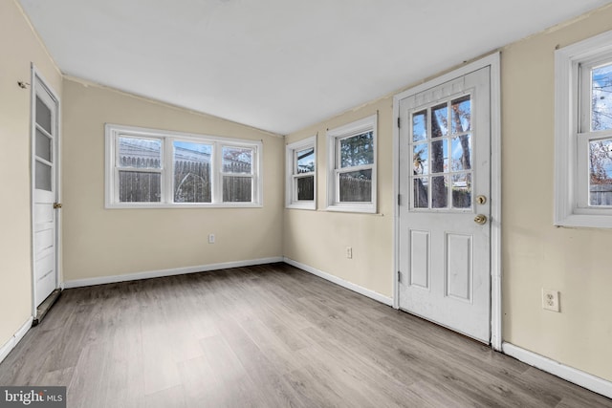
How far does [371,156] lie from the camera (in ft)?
10.7

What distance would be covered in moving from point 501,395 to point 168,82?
12.9 ft

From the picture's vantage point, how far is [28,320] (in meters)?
2.31

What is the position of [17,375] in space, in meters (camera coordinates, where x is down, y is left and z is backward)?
(1.03, 1.74, -1.73)

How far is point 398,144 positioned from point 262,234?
2.76m

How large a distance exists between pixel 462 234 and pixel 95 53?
3.73 m

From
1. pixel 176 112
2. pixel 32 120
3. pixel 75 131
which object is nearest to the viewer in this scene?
pixel 32 120

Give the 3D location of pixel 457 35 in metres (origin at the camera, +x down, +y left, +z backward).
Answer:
(-1.14, -1.03, -1.95)

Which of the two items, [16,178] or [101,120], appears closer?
[16,178]

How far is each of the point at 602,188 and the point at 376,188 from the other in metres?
1.72

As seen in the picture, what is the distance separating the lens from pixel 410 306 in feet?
8.86

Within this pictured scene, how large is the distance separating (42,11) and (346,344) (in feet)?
11.3

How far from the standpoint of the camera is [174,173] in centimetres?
409

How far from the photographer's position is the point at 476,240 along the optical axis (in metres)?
2.20

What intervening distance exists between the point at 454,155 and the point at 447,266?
93 cm

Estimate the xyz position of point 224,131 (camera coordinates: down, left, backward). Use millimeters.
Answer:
(-1118, 1258, -4410)

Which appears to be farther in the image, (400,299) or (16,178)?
(400,299)

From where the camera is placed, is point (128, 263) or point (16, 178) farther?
point (128, 263)

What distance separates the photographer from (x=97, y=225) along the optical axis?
3.59 meters

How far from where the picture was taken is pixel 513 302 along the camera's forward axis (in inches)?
78.5

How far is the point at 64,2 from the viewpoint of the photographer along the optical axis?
6.79 feet

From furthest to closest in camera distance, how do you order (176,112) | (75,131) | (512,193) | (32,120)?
(176,112) > (75,131) > (32,120) > (512,193)

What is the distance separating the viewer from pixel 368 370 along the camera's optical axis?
5.99ft
